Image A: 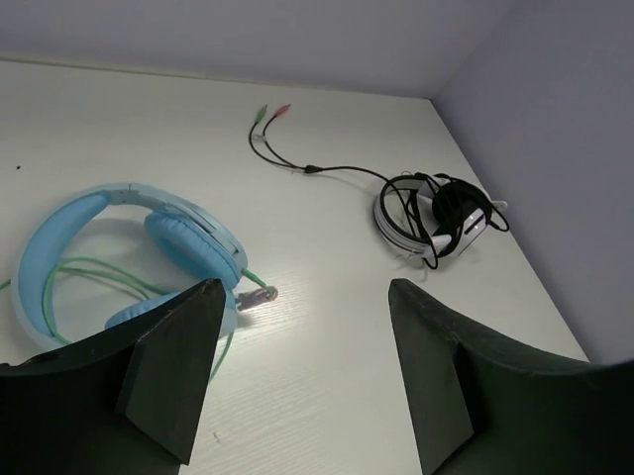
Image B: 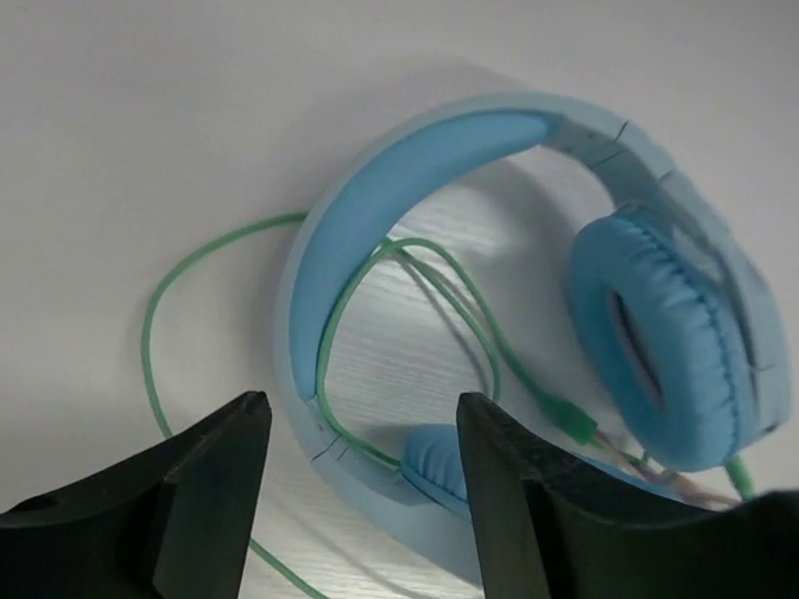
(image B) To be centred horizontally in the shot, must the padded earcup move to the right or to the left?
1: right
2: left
2
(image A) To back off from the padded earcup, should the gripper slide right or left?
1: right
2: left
1
